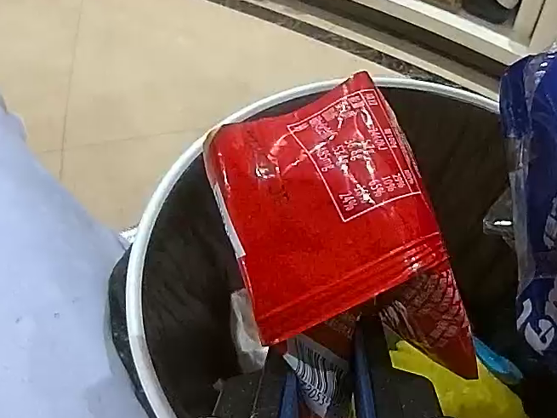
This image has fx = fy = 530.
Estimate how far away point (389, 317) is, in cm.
10.8
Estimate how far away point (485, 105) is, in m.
0.230
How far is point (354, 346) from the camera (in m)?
0.105
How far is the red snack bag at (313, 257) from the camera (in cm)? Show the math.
True size ~ 3.7 cm
Edges: (244, 281), (433, 218)
Apparent size = sqrt((433 - 244)**2 + (281 - 218)**2) = 199 px
Distance = focal length * true size / apparent size = 530 * 3.7 / 199 = 9.9 cm
